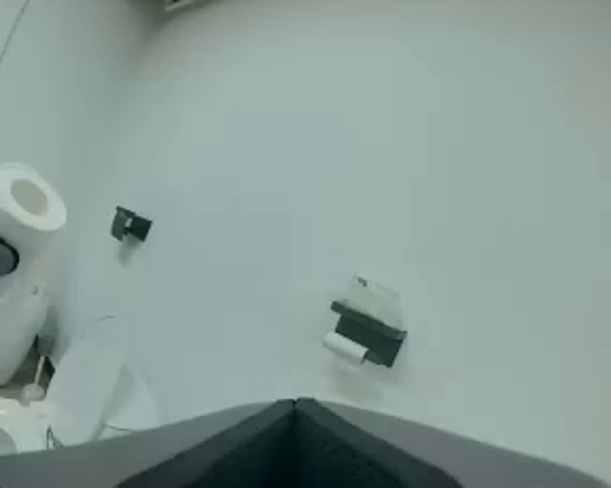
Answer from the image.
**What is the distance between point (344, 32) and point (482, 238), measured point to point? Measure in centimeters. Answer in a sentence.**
The distance is about 95.4 centimetres.

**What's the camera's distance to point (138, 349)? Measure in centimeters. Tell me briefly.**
Around 116.7 centimetres.

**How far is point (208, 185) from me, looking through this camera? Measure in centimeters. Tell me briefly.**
About 122.3 centimetres from the camera.

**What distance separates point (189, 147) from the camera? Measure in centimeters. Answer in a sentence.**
It's about 137.2 centimetres away.

